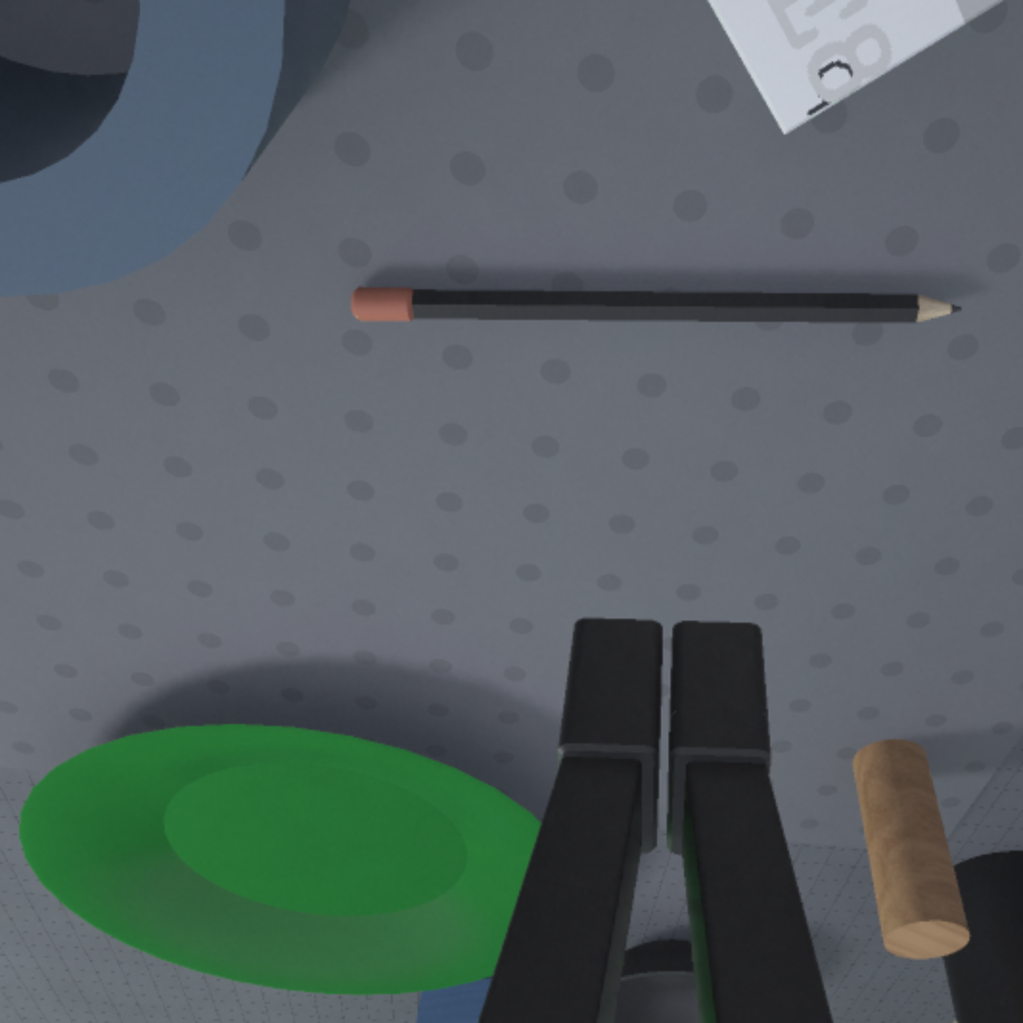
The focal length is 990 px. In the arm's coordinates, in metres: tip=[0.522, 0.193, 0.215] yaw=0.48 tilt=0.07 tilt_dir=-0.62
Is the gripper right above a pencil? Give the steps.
Pencil: at (644, 305)
Where the gripper would land: (660, 224)
Offset right in the image: about -0.003 m
Offset up in the image: about -0.015 m
Image right, in the arm's axes = (cos(yaw), sin(yaw)) = (cos(0.48), sin(0.48)) = (0.887, 0.462)
Image up, in the arm's axes = (-sin(yaw), cos(yaw)) = (-0.462, 0.887)
Move = offset right * image right + offset up * image up = -0.003 * (0.887, 0.462) + (-0.015) * (-0.462, 0.887) = (0.004, -0.015) m
Goal = tip + move = (0.522, 0.193) + (0.004, -0.015) = (0.526, 0.178) m
Distance to move = sqrt(0.004^2 + (-0.015)^2) = 0.016 m
Lined up (within 0.02 m)? 0.016 < 0.02, so yes
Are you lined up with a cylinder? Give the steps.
Cylinder: at (909, 851)
Where the gripper would land: (660, 224)
Offset right in the image: about 0.075 m
Offset up in the image: about -0.179 m
Image right, in the arm's axes = (cos(yaw), sin(yaw)) = (cos(0.48), sin(0.48)) = (0.887, 0.462)
Image up, in the arm's axes = (-sin(yaw), cos(yaw)) = (-0.462, 0.887)
Move = offset right * image right + offset up * image up = 0.075 * (0.887, 0.462) + (-0.179) * (-0.462, 0.887) = (0.149, -0.124) m
Goal = tip + move = (0.522, 0.193) + (0.149, -0.124) = (0.671, 0.069) m
Distance to move = sqrt(0.149^2 + (-0.124)^2) = 0.194 m
Lined up (within 0.02 m)? 0.194 >= 0.02, so no
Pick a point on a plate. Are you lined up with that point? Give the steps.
Plate: at (284, 857)
Where the gripper would land: (660, 224)
Offset right in the image: about -0.136 m
Offset up in the image: about -0.248 m
Image right, in the arm's axes = (cos(yaw), sin(yaw)) = (cos(0.48), sin(0.48)) = (0.887, 0.462)
Image up, in the arm's axes = (-sin(yaw), cos(yaw)) = (-0.462, 0.887)
Move = offset right * image right + offset up * image up = -0.136 * (0.887, 0.462) + (-0.248) * (-0.462, 0.887) = (-0.006, -0.283) m
Goal = tip + move = (0.522, 0.193) + (-0.006, -0.283) = (0.516, -0.090) m
Distance to move = sqrt((-0.006)^2 + (-0.283)^2) = 0.283 m
Lined up (within 0.02 m)? 0.283 >= 0.02, so no
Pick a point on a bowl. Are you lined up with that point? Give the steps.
Bowl: at (658, 991)
Where the gripper would land: (660, 224)
Offset right in the image: about 0.002 m
Offset up in the image: about -0.366 m
Image right, in the arm's axes = (cos(yaw), sin(yaw)) = (cos(0.48), sin(0.48)) = (0.887, 0.462)
Image up, in the arm's axes = (-sin(yaw), cos(yaw)) = (-0.462, 0.887)
Move = offset right * image right + offset up * image up = 0.002 * (0.887, 0.462) + (-0.366) * (-0.462, 0.887) = (0.171, -0.324) m
Goal = tip + move = (0.522, 0.193) + (0.171, -0.324) = (0.693, -0.131) m
Distance to move = sqrt(0.171^2 + (-0.324)^2) = 0.366 m
Lined up (within 0.02 m)? 0.366 >= 0.02, so no
